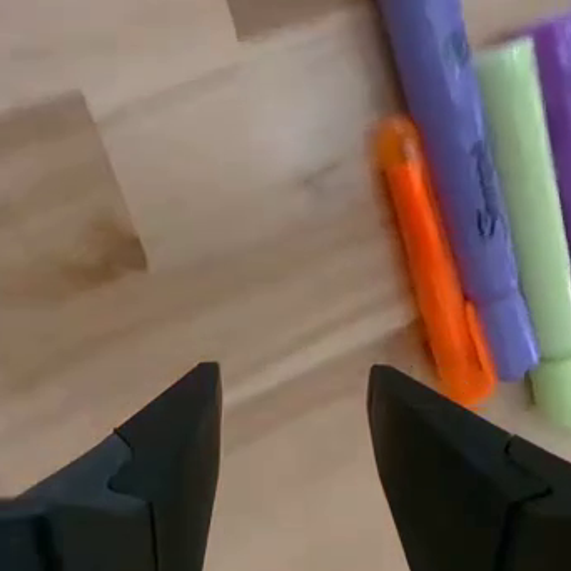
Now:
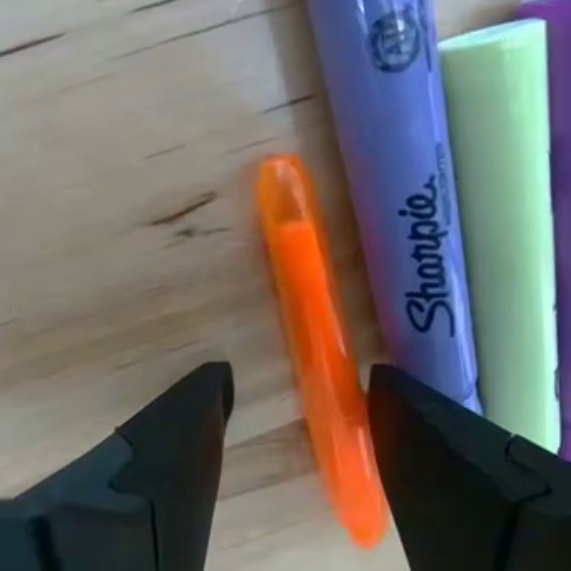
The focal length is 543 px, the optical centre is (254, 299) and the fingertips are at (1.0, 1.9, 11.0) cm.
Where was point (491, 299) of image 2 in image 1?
[523, 229]
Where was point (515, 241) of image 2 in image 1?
[533, 188]
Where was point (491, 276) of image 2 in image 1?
[521, 213]
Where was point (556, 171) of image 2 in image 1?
[553, 137]
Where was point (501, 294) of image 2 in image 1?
[529, 226]
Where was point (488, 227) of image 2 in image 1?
[515, 178]
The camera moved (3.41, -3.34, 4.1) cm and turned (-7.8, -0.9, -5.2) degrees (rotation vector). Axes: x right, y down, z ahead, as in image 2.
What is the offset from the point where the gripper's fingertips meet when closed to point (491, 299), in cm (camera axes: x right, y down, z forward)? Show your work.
Match in image 1: (523, 229)
Lens distortion: small
Without the rotation = (523, 229) rotated by (7.8, 0.9, 5.2) degrees = (549, 177)
Parallax in y = 177 - 299 = -122 px
Pixels from centre = 177 - 299 = -122 px
Depth = (focal length * move down - pixels from centre * move ahead) / parallax = (543 * (-3.34) - (-122) * 4.1) / (-122) = (-1813.62 - (-500.2)) / (-122) = -1313.42 / (-122) = 10.8 cm
Right of the camera = (x - centre x) * depth / focal length = (491 - 254) * 10.8 / 543 = 4.7 cm
Down from the camera = (y - centre y) * depth / focal length = (299 - 299) * 10.8 / 543 = 0.0 cm
From the fingertips = (right, down, depth) - fingertips = (4.7, 0.0, 10.8) - (1.0, 1.9, 11.0) = (3.7, -1.9, -0.2) cm
Between the fingers? no
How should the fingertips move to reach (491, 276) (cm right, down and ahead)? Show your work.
Match in image 1: (521, 213)
Lens distortion: small
Without the rotation = (521, 213) rotated by (7.8, 0.9, 5.2) degrees = (550, 160)
Parallax in y = 160 - 276 = -116 px
Pixels from centre = 160 - 299 = -139 px
Depth = (focal length * move down - pixels from centre * move ahead) / parallax = (543 * (-3.34) - (-139) * 4.1) / (-116) = (-1813.62 - (-569.9)) / (-116) = -1243.72 / (-116) = 10.7 cm
Right of the camera = (x - centre x) * depth / focal length = (491 - 254) * 10.7 / 543 = 4.7 cm
Down from the camera = (y - centre y) * depth / focal length = (276 - 299) * 10.7 / 543 = -0.5 cm
From the fingertips = (right, down, depth) - fingertips = (4.7, -0.5, 10.7) - (1.0, 1.9, 11.0) = (3.7, -2.4, -0.3) cm
Between the fingers? no
